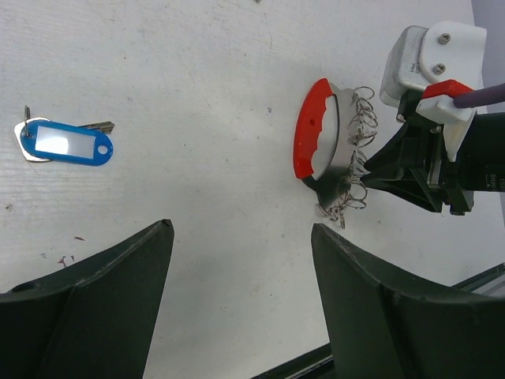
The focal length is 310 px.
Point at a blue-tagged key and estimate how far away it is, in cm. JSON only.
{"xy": [48, 140], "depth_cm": 17.8}
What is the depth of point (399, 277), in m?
0.082
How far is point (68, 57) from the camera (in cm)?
19.1
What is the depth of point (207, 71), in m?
0.248
